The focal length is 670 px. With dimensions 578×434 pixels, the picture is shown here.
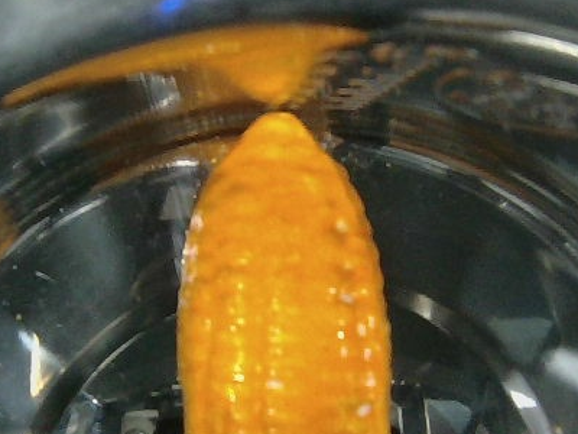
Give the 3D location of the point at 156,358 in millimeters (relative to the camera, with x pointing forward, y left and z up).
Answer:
(149, 30, -32)

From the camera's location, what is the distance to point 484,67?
3.68 inches

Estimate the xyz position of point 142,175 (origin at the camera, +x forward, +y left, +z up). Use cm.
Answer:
(12.9, 2.9, 0.8)

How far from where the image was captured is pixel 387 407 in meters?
0.120

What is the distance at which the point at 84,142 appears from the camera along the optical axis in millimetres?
108

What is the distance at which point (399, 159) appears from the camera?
0.139 metres

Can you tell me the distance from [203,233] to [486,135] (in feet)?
0.171

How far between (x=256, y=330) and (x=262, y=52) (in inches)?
1.78

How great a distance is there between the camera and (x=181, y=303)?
4.74 inches

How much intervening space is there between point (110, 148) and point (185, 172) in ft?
0.068

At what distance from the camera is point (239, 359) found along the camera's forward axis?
0.110 metres

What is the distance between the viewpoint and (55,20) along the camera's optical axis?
7.4 centimetres

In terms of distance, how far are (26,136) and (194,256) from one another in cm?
3.7

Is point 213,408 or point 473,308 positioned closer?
point 213,408

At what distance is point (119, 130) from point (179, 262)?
0.138ft

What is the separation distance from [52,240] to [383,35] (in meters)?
0.078

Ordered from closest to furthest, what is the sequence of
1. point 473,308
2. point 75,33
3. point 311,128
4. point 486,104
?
point 75,33, point 486,104, point 311,128, point 473,308

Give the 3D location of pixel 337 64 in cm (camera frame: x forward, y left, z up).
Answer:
(9.9, -0.7, 2.2)

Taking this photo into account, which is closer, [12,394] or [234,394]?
[234,394]

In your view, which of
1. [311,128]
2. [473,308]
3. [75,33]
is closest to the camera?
[75,33]

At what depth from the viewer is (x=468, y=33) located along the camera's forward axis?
8.5 centimetres

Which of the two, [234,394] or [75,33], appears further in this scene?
[234,394]

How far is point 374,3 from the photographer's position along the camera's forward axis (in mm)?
80
